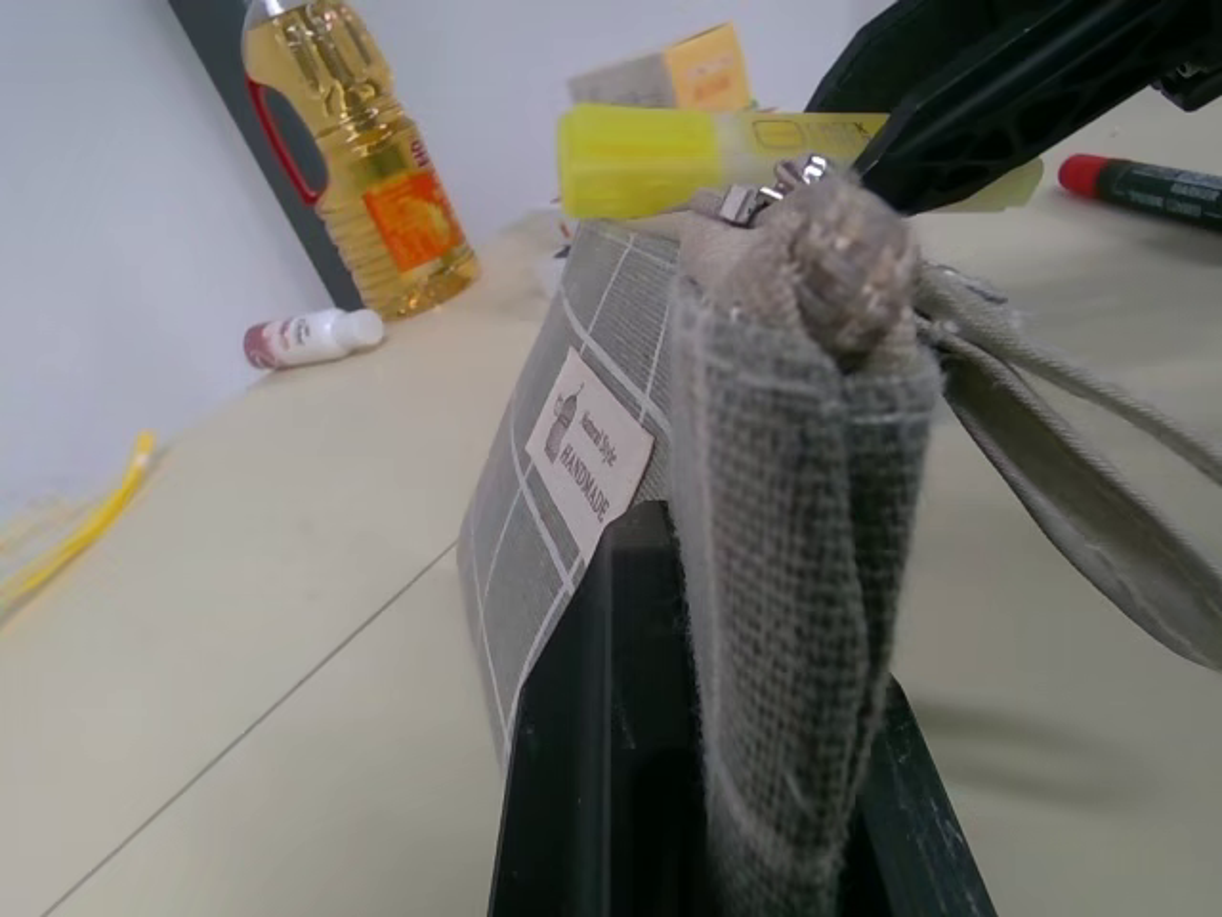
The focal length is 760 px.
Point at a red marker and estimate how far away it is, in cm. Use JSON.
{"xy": [1154, 186], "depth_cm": 31.2}
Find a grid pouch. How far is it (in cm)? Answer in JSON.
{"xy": [573, 432], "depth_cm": 14.2}
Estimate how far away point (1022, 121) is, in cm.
13.5
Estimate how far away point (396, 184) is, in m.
0.56
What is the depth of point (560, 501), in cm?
14.2
